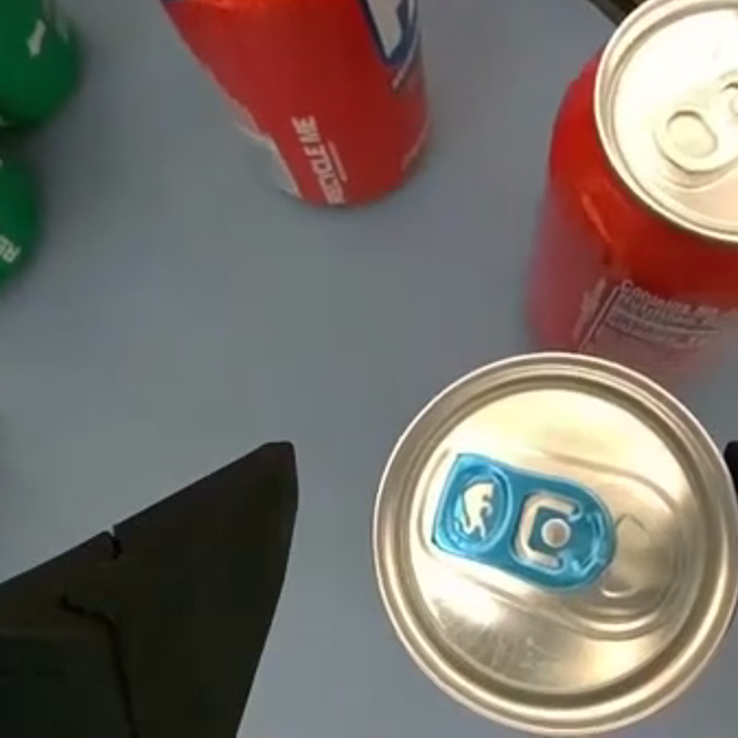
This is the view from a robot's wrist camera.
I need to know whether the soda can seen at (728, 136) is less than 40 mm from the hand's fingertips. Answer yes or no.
No

